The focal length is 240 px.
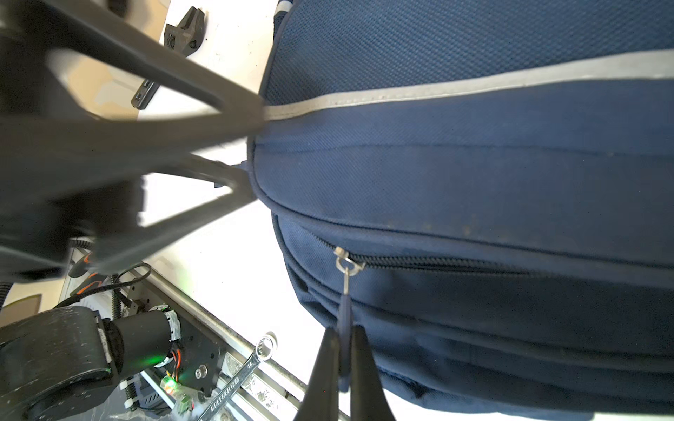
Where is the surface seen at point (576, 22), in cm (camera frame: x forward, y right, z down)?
(7.1, 7.0, -5.2)

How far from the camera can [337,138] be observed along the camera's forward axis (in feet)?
0.32

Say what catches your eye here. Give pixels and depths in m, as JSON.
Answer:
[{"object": "metal slider", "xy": [344, 260], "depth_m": 0.109}, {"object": "bag", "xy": [474, 182], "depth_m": 0.072}, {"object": "combination wrench", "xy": [237, 379], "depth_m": 0.265}]

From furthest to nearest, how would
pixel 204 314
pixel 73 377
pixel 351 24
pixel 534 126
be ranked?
pixel 204 314 → pixel 73 377 → pixel 351 24 → pixel 534 126

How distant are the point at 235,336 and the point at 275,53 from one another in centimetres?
28.8

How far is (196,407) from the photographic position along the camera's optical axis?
0.910 feet

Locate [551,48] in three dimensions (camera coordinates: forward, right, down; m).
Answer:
(0.072, 0.063, -0.045)

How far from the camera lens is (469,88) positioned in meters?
0.08

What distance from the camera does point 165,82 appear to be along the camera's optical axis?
0.297ft

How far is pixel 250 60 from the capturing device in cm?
32.4

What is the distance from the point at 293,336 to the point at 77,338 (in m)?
0.20

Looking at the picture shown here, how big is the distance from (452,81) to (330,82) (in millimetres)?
55

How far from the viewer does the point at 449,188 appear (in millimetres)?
75

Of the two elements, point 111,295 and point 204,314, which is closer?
point 204,314

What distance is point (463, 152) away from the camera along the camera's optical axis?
2.93 inches

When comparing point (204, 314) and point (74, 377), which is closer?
point (74, 377)

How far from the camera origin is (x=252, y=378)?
0.26 m

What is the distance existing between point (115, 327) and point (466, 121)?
0.38 metres
